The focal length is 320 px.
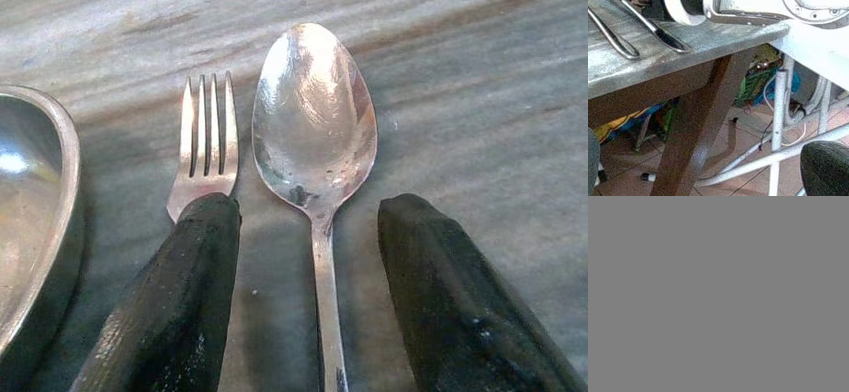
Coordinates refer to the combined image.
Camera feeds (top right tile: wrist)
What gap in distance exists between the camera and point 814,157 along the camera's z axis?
0.095m

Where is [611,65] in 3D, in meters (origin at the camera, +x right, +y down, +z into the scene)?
(-0.085, -0.026, 0.246)

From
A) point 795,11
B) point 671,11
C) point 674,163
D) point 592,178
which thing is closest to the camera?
point 592,178

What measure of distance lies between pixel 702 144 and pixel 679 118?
0.228 ft

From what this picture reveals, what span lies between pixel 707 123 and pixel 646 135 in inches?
24.37

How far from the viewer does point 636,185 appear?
95.9 cm

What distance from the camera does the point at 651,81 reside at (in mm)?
302

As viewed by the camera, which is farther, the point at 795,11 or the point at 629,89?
the point at 629,89

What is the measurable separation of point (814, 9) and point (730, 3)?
6.2 cm

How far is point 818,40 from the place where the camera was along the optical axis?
0.436 m

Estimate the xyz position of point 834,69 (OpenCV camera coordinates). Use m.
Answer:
(0.150, -0.036, 0.435)

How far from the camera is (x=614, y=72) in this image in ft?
0.791

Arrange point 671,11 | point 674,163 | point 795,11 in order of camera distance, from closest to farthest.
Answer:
point 795,11 < point 671,11 < point 674,163

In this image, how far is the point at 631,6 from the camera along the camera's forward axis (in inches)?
12.47

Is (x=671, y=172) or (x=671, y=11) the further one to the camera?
(x=671, y=172)

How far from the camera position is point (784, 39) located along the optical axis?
1.504ft

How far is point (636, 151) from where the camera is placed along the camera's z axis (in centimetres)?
105.7

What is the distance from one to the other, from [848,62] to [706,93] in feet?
0.617

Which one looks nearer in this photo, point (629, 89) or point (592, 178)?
point (592, 178)

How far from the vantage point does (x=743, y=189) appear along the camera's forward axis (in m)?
1.090

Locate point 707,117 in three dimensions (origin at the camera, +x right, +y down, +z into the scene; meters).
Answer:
(-0.017, 0.030, 0.484)

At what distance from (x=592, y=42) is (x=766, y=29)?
214 mm

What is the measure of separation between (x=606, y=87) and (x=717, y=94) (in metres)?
0.226
